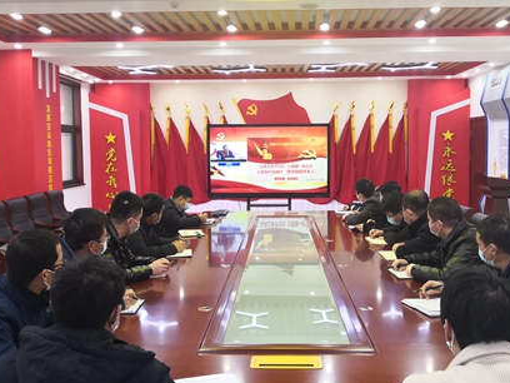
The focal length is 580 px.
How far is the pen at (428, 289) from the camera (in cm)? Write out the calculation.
Edges: (414, 290), (442, 291)
Actual span across the line of sight ≈ 14.6 cm
Span in the image = √((442 - 414)² + (291 - 290)²) = 28 px
Distance = focal length · actual span / span in the image = 580 · 14.6 / 28 = 302.4 cm
